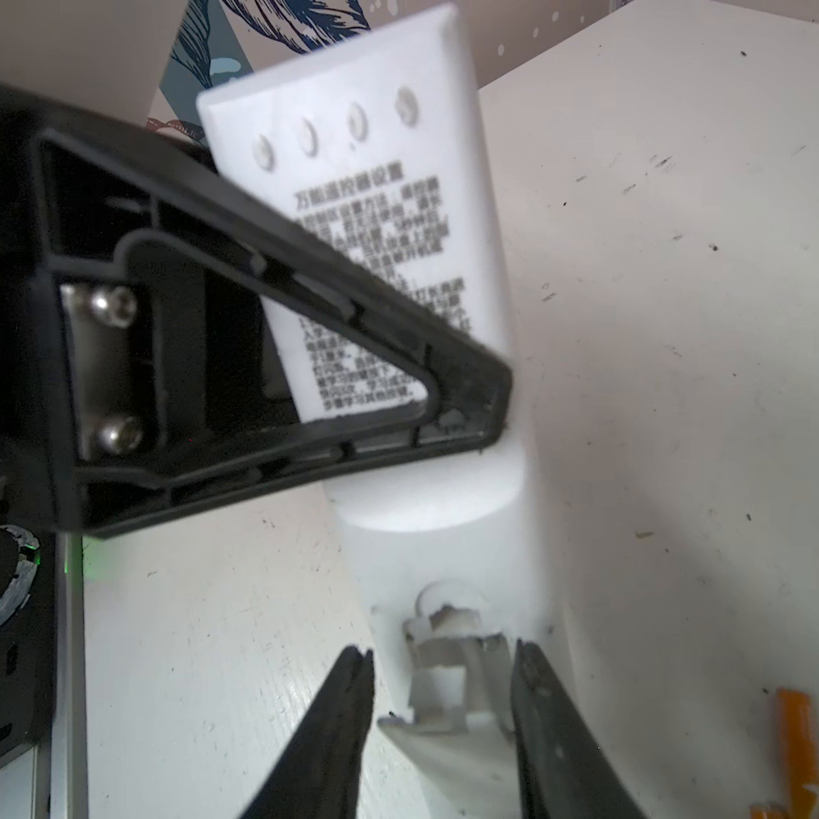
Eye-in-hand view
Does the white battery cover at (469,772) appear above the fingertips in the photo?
No.
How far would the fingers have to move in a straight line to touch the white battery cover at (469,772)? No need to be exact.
3 cm.
